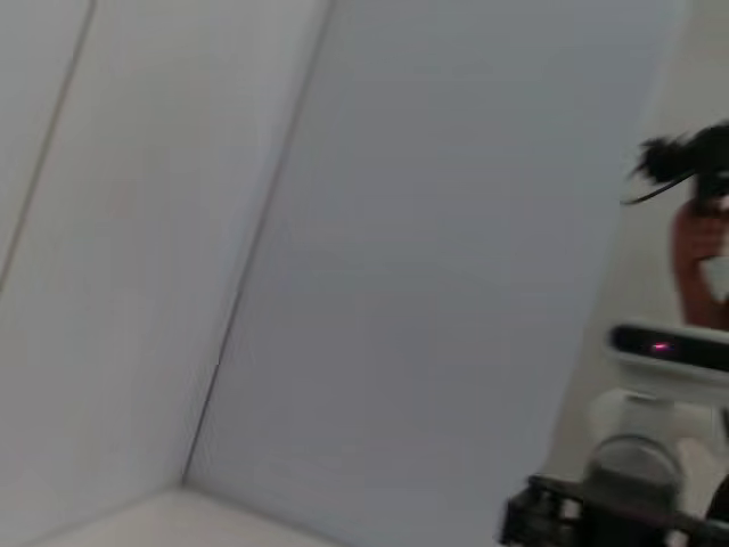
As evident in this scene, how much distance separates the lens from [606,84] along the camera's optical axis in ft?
2.567

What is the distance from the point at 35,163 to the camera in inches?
18.31

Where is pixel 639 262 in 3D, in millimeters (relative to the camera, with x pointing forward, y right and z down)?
(1630, 659, -33)

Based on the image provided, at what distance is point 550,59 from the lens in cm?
79.9

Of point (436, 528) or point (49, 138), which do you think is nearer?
point (49, 138)

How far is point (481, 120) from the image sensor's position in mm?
810

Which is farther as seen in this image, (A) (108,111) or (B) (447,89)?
(B) (447,89)

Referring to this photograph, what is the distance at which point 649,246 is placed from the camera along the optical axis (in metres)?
1.628

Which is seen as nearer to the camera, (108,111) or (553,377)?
(108,111)

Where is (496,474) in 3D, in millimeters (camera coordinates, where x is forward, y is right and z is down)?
(770, 153, 218)

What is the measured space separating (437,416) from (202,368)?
0.921 feet

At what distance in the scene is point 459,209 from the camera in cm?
80.6

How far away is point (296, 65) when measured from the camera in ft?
2.745

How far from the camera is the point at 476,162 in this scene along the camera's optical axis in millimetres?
807

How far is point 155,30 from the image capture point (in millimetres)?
548

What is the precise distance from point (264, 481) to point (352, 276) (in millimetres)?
264

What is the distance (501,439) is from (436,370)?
10.2 cm

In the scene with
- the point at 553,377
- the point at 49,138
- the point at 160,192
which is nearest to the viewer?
the point at 49,138

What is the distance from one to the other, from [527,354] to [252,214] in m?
0.361

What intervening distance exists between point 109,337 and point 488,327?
1.326 feet

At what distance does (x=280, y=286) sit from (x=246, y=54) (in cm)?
27.8

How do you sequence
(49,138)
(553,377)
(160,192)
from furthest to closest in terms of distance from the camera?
(553,377) → (160,192) → (49,138)

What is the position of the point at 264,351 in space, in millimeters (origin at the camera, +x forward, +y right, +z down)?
(845, -112, 91)
